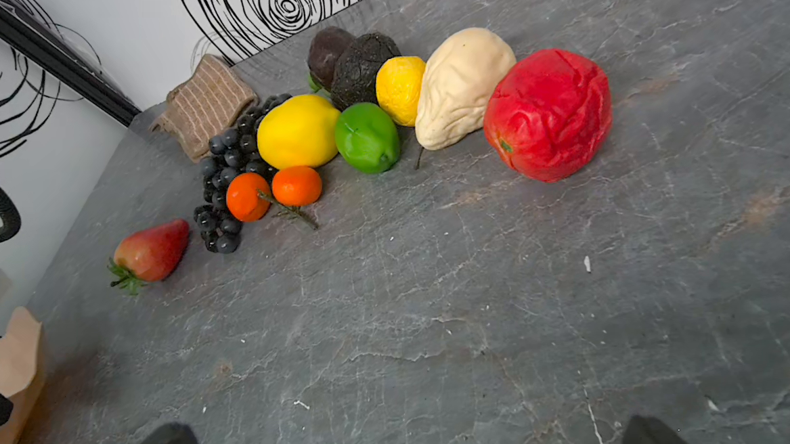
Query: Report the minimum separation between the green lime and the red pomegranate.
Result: 10.5 cm
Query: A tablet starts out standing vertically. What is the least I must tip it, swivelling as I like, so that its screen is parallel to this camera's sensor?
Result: 44°
